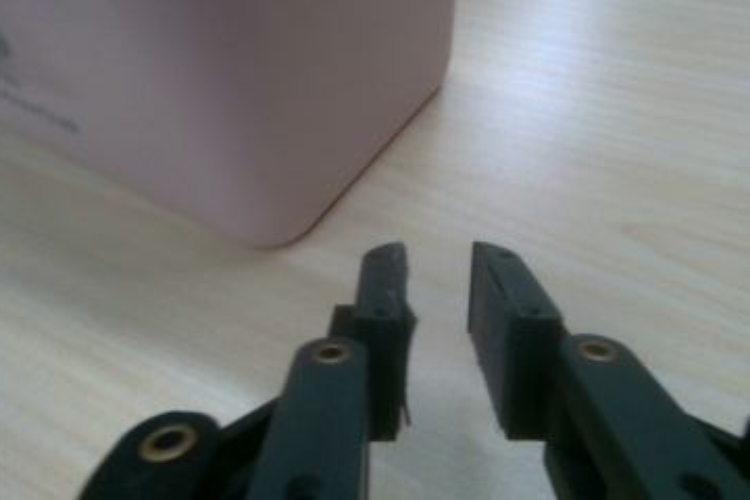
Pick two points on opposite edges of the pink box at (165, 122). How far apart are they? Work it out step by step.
True span ≈ 17.7 cm
Endpoints: (3, 122), (405, 122)
Apparent span = 405 - 3 = 402 px
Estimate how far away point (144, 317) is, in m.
0.146
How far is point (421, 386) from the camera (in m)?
0.129
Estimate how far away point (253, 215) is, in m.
0.148
